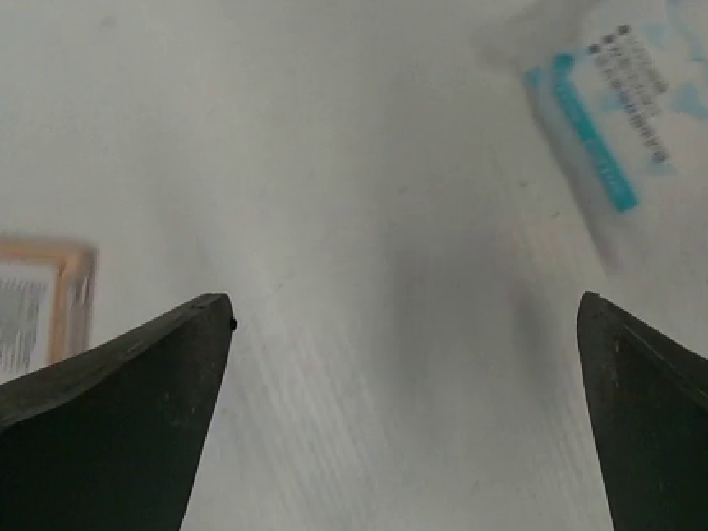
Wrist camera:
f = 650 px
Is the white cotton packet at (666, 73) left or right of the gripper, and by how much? Maybe 9.4 centimeters to the right.
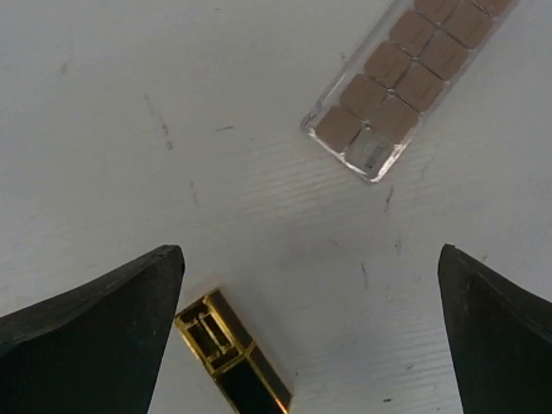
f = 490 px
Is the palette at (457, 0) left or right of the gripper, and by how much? Maybe 7.2 centimeters to the right.
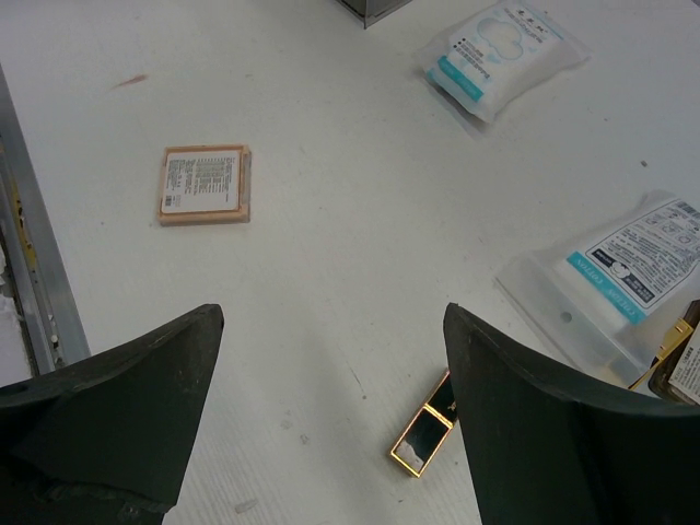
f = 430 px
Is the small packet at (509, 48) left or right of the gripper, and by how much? Maybe 14.6 centimeters to the right.
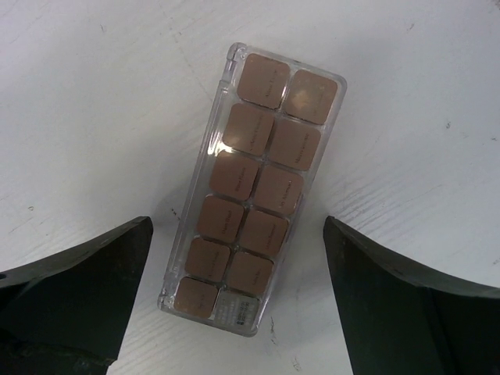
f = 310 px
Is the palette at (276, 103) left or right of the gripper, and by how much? Maybe 1.8 centimeters to the right.
